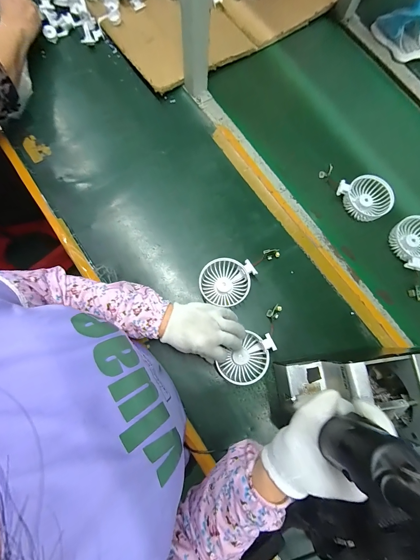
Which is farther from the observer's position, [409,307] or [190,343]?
[409,307]

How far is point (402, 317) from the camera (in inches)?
18.70

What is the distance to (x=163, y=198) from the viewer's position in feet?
1.725

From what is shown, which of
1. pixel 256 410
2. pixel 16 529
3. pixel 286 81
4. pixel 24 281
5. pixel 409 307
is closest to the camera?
pixel 16 529

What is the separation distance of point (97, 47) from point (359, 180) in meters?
0.655

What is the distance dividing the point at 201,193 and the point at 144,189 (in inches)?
4.58

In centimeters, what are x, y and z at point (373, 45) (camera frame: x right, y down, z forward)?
(38.8, -54.7, 65.3)

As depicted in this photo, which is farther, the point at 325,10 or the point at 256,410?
the point at 325,10

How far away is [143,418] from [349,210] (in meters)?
0.530

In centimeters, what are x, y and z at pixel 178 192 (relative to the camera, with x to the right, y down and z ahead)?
(-6.3, -17.1, 52.6)

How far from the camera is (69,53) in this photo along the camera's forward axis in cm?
62.2

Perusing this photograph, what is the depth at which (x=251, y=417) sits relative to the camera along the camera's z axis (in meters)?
0.408

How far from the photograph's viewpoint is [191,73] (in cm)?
56.0

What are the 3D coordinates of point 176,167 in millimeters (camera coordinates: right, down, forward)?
(-70, -229, 546)

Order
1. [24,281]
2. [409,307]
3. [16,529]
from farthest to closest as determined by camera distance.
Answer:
[409,307] > [24,281] > [16,529]

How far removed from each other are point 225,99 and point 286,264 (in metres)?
0.439

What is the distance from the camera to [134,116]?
1.898ft

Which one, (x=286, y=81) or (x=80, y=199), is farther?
(x=286, y=81)

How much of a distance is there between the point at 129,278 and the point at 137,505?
1.161 ft

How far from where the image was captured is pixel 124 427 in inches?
9.09

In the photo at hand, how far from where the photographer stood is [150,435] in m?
0.240

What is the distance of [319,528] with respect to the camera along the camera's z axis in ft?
1.126

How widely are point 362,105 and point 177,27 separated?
18.12 inches
